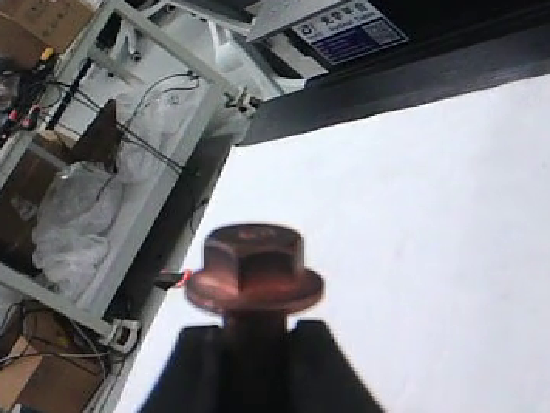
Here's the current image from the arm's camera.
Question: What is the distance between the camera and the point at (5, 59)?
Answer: ~232.2 cm

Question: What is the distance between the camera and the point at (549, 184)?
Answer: ~47.3 cm

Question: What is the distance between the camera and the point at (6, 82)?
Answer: ~226.3 cm

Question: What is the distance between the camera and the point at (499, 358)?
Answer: ~43.4 cm

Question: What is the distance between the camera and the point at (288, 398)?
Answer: ~10.3 cm

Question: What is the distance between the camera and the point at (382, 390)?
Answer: ~48.7 cm

